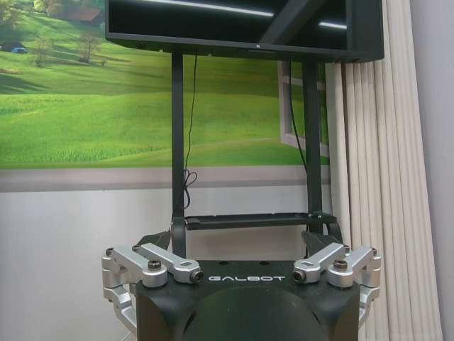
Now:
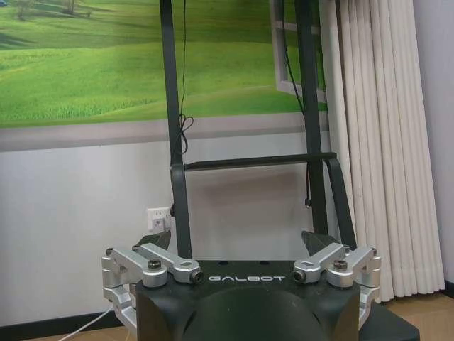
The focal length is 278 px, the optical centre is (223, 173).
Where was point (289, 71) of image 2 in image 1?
[293, 125]
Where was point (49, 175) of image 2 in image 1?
[51, 217]
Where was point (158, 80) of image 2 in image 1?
[165, 128]
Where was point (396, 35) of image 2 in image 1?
[399, 98]
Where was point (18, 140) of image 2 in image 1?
[23, 181]
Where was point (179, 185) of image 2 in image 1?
[179, 243]
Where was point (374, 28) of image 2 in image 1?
[377, 91]
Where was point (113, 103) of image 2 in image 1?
[120, 149]
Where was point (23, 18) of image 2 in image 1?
[41, 64]
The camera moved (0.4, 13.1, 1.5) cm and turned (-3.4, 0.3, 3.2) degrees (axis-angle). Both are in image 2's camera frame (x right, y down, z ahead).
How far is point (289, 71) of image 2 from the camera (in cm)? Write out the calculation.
Same point in image 1: (293, 125)
Lens distortion: small
Without the rotation = (293, 125) rotated by (3.4, -0.3, -3.2) degrees = (289, 104)
Disparity in y = 104 - 71 = 33 px
Pixels from centre = 104 - 173 = -69 px
Depth = (focal length * move down - pixels from centre * move ahead) / disparity = (278 * 13.1 - (-69) * 1.5) / 33 = (3641.8 - (-103.5)) / 33 = 3745.3 / 33 = 113.5 cm
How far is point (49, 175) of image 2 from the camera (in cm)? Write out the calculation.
Same point in image 1: (51, 217)
Lens distortion: small
Without the rotation = (51, 217) rotated by (3.4, -0.3, -3.2) degrees = (53, 210)
Disparity in y = 210 - 175 = 35 px
Pixels from centre = 210 - 173 = 37 px
Depth = (focal length * move down - pixels from centre * move ahead) / disparity = (278 * 13.1 - 37 * 1.5) / 35 = (3641.8 - 55.5) / 35 = 3586.3 / 35 = 102.5 cm
